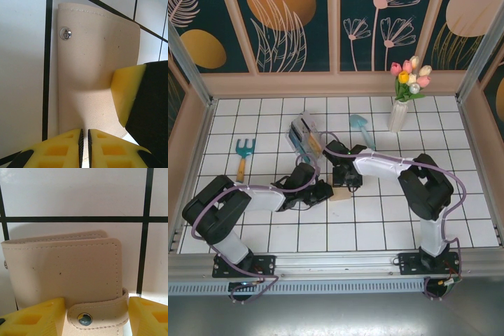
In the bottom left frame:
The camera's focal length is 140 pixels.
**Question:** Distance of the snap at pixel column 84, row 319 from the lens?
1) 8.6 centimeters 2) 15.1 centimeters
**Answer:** 1) 8.6 centimeters

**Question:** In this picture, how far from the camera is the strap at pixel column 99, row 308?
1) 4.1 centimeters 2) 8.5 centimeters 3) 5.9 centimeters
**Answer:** 2) 8.5 centimeters

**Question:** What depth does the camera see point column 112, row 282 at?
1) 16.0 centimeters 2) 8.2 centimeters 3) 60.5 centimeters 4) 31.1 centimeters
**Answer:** 2) 8.2 centimeters

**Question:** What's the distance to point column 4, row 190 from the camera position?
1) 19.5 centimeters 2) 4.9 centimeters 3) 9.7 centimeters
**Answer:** 3) 9.7 centimeters

